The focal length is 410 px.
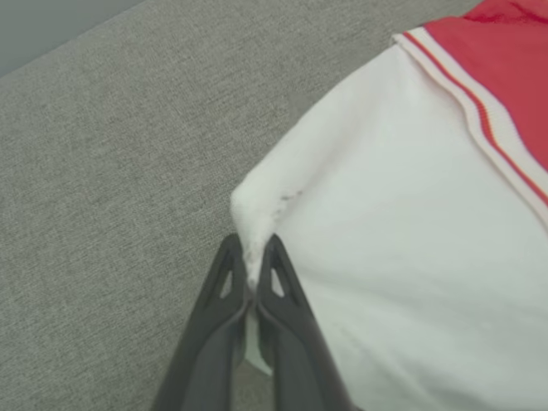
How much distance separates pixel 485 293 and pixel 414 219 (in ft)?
0.099

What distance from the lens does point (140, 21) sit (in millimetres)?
228

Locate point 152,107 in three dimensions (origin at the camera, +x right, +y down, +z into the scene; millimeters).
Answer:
(-59, -48, 194)

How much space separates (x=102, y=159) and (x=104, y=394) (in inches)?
4.05

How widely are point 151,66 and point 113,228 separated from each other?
0.295 feet

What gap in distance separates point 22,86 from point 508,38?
241 millimetres

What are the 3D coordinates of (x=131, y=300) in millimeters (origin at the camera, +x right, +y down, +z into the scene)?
(-57, 38, 158)

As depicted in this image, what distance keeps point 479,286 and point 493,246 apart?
0.047 feet

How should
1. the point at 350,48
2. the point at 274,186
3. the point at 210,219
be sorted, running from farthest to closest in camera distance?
the point at 350,48 → the point at 210,219 → the point at 274,186

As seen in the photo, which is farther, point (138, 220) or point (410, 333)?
point (138, 220)

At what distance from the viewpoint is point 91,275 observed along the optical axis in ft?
0.535

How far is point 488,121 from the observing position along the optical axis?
0.493ft

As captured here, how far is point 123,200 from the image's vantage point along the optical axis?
0.175 m

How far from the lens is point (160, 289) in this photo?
0.160m

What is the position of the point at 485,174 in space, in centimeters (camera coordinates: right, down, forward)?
(7.2, -1.0, 14.3)

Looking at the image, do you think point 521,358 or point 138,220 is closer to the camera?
point 521,358

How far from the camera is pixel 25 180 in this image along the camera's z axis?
18.4cm

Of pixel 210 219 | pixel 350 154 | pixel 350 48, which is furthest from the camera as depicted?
pixel 350 48

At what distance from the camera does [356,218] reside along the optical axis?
127 millimetres

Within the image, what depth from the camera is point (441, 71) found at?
15.8cm

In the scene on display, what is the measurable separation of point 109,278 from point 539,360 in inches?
6.06

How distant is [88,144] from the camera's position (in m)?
0.189

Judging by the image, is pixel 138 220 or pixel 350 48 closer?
pixel 138 220
